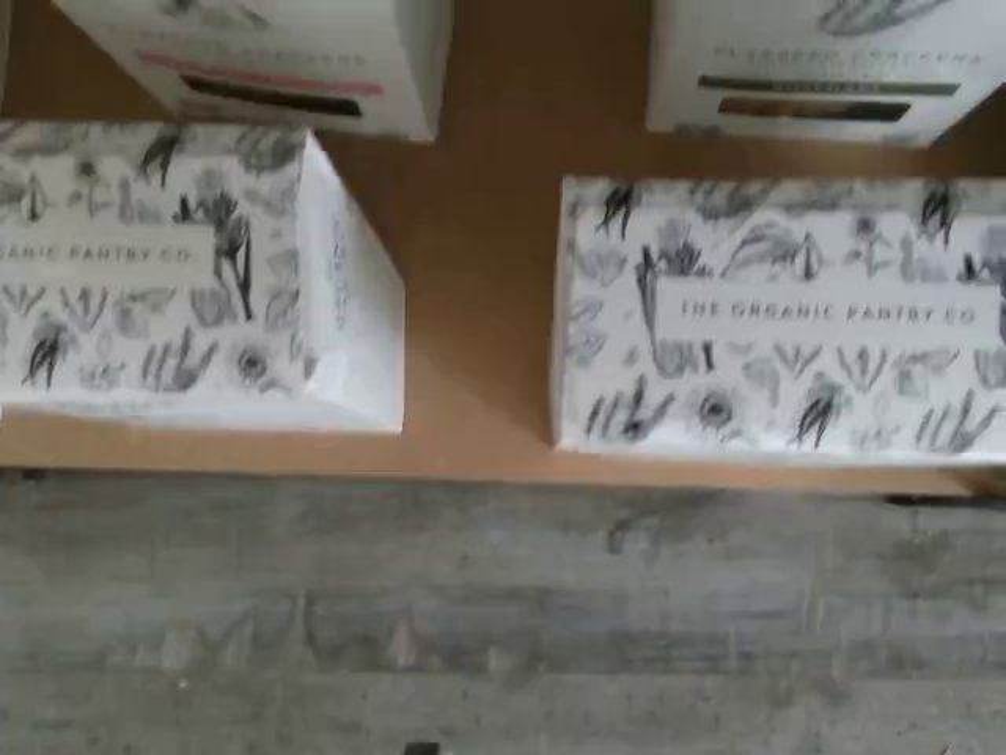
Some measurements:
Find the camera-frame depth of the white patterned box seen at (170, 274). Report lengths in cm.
22.2
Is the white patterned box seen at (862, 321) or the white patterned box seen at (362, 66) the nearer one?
white patterned box seen at (862, 321)
